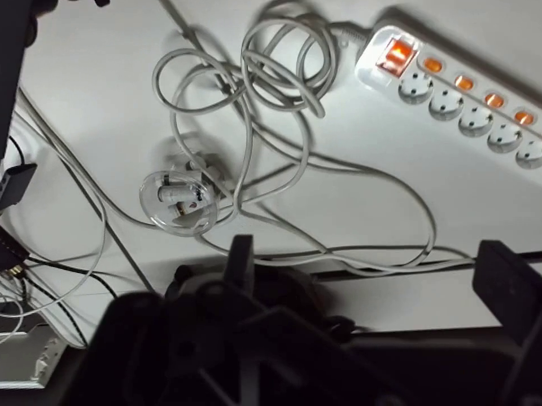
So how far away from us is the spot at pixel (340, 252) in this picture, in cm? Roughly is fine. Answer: 69cm
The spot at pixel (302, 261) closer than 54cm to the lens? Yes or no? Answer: no
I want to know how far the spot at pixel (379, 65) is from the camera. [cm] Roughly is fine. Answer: 46cm
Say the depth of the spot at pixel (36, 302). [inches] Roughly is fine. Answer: 38in
